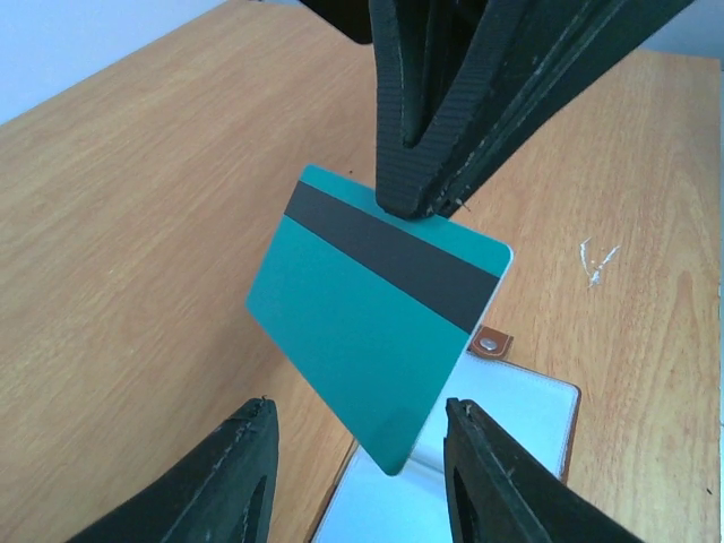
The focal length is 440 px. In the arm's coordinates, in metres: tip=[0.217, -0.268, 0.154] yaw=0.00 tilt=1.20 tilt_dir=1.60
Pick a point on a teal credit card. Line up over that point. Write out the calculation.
Teal credit card: pixel (373, 299)
Going straight down, the gripper lands at: (362, 434)
Gap right in the picture ≈ 0.003 m
Gap up in the picture ≈ 0.028 m
Picture right, in the arm's axes = (cos(yaw), sin(yaw)) = (cos(0.00), sin(0.00)) = (1.000, 0.000)
Picture up, in the arm's axes = (-sin(yaw), cos(yaw)) = (0.000, 1.000)
Move = gap right × picture right + gap up × picture up = 0.003 × (1.000, 0.000) + 0.028 × (0.000, 1.000) = (0.003, 0.028) m
Target = tip + move = (0.217, -0.268) + (0.003, 0.028) = (0.220, -0.240) m
Distance to move = √(0.003² + 0.028²) = 0.028 m
Lined up already (within 0.02 m)? 0.028 ≥ 0.02, so no
